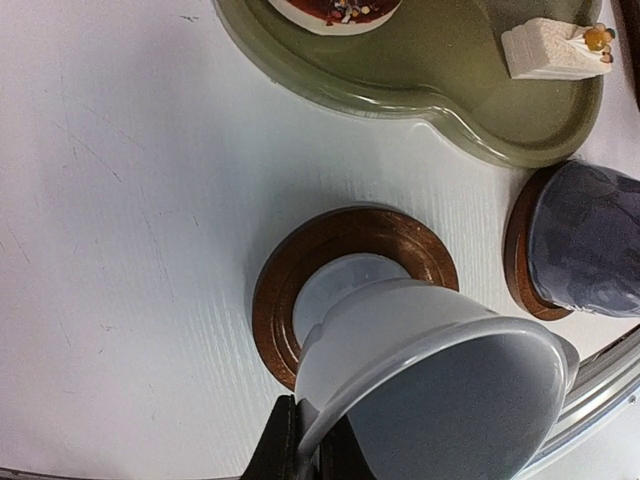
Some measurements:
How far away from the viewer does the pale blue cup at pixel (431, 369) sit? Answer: 12.9 cm
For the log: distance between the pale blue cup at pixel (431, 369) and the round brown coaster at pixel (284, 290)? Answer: 7.4 cm
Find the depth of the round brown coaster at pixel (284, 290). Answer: 15.6 cm
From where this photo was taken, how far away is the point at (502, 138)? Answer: 16.0 cm
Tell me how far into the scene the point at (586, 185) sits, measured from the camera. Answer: 14.5 cm
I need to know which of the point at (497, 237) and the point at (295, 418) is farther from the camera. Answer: The point at (497, 237)
